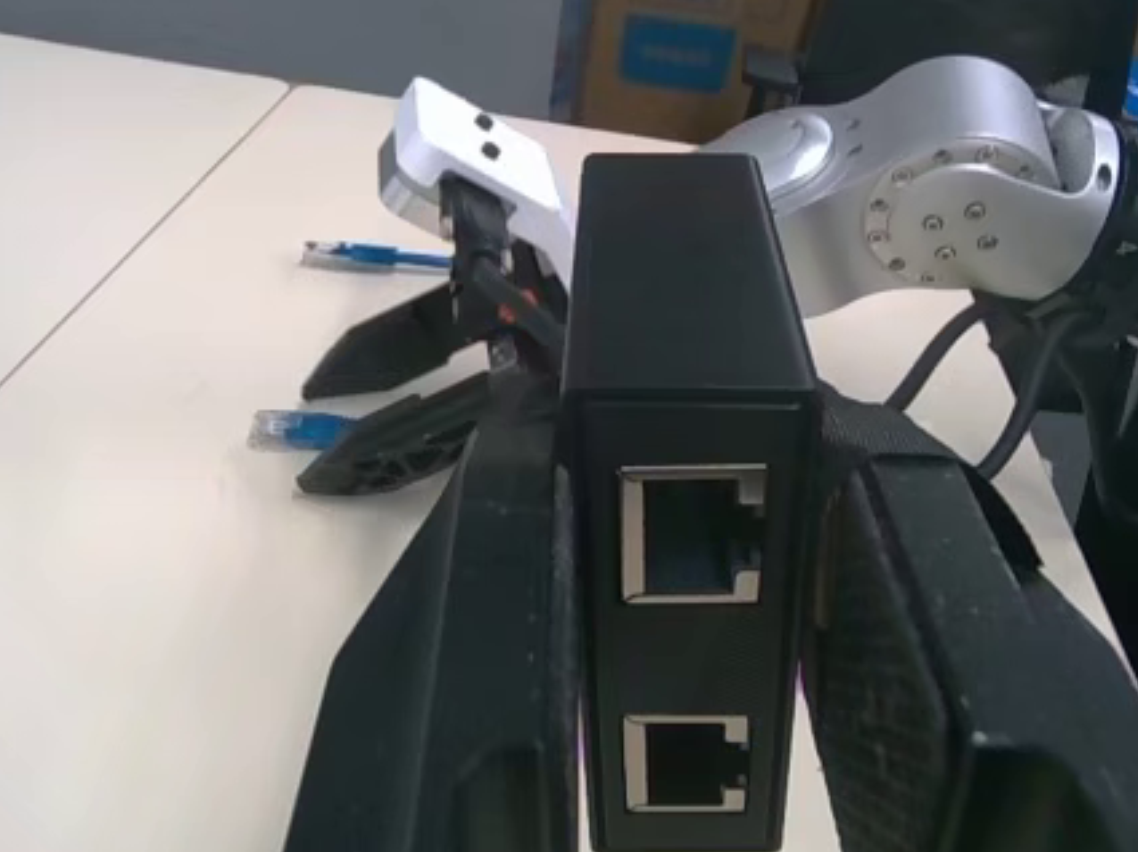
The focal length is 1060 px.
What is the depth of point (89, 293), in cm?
43.8
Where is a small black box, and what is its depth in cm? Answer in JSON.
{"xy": [689, 389], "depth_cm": 7.9}
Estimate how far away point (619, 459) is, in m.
0.080
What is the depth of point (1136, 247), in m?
0.308
